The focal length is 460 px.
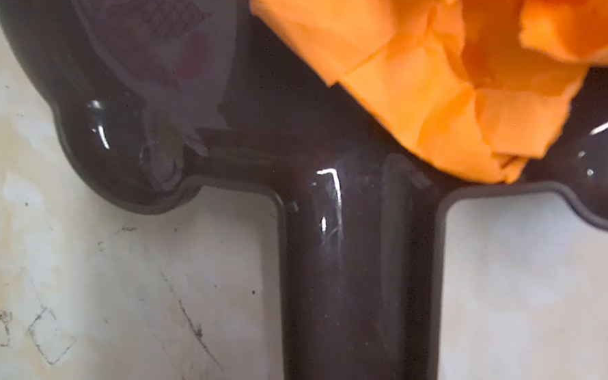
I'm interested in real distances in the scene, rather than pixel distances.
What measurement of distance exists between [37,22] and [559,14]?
0.337ft

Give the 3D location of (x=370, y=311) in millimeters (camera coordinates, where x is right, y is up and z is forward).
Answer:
(12, -21, 81)

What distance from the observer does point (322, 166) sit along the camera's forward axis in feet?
0.276

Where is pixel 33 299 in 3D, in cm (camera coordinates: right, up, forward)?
(-7.4, -2.9, 13.5)

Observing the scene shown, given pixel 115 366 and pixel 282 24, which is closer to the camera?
pixel 282 24

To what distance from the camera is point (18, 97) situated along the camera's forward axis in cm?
12.7

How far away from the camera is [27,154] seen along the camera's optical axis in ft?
0.422

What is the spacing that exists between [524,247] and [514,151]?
0.131 ft

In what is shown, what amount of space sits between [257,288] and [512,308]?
0.062m

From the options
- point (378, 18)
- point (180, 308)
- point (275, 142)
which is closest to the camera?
point (378, 18)

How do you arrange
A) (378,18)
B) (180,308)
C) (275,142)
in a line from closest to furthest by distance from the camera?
1. (378,18)
2. (275,142)
3. (180,308)

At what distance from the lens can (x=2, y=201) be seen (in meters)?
0.133

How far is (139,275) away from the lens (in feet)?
0.410

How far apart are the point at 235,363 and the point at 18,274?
0.214 feet

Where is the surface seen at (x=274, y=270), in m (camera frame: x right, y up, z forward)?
(-0.007, -0.019, 0.115)

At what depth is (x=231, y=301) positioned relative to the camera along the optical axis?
119 millimetres

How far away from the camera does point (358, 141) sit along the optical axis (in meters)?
0.084

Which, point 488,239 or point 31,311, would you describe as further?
point 31,311

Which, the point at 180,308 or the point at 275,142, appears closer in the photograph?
the point at 275,142

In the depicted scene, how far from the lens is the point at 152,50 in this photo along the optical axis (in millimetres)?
103

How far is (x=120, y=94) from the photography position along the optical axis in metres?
0.103

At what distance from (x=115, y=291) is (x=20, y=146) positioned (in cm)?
4.3
